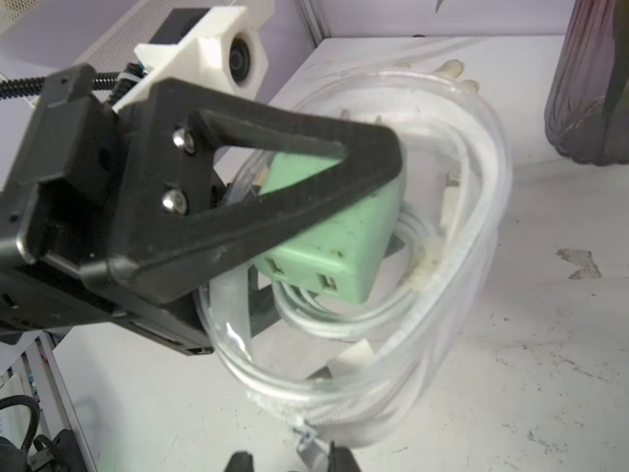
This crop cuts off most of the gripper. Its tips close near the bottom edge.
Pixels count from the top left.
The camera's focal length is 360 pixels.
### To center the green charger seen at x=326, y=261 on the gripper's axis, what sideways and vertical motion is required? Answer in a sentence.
It's 10 mm to the right and 44 mm up in the gripper's frame.

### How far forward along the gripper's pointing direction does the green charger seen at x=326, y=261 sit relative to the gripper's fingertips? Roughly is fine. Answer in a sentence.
It's 26 mm.

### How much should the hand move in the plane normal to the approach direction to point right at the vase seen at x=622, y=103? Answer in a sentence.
To line the gripper up with the vase seen at x=622, y=103 in its own frame, it should move 270 mm to the right and 63 mm up.

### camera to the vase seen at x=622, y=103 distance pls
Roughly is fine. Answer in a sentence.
The vase seen at x=622, y=103 sits about 294 mm away.

